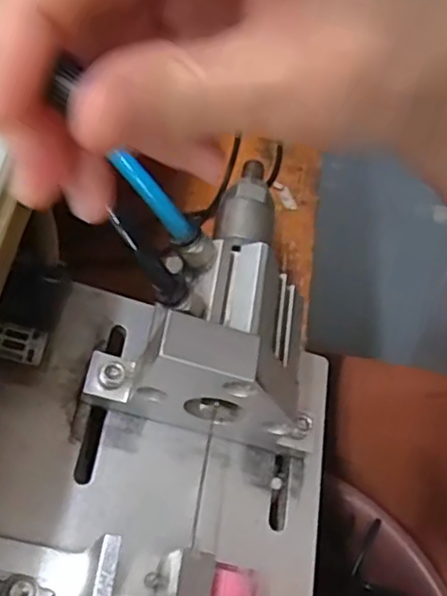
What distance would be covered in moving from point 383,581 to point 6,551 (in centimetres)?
33.1

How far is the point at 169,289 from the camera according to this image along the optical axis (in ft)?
0.799

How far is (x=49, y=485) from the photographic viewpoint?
26.1 centimetres

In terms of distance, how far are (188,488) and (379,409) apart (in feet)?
0.820

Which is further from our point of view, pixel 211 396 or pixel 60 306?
pixel 60 306

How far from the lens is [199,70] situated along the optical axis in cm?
12.9

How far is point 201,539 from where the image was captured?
0.275 metres

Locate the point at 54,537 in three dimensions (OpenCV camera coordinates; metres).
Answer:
(-0.068, 0.096, 0.253)

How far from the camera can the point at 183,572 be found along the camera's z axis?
0.771 feet

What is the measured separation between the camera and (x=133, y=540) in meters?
0.264

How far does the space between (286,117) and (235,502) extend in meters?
0.197

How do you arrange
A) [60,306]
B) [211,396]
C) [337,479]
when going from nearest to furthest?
[211,396]
[60,306]
[337,479]

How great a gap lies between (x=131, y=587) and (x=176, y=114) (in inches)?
7.90

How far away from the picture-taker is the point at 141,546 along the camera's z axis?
10.42 inches

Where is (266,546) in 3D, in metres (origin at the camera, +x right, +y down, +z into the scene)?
(0.018, 0.110, 0.280)

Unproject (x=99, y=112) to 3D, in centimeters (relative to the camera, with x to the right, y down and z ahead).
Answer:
(-2.2, -3.3, 11.6)

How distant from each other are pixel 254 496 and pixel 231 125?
0.648 feet

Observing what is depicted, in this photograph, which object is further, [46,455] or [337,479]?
[337,479]

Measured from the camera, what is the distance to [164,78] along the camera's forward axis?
0.126m

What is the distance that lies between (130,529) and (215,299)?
103 mm

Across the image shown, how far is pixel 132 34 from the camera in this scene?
6.00 inches

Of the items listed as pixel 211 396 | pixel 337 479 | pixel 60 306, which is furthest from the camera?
pixel 337 479
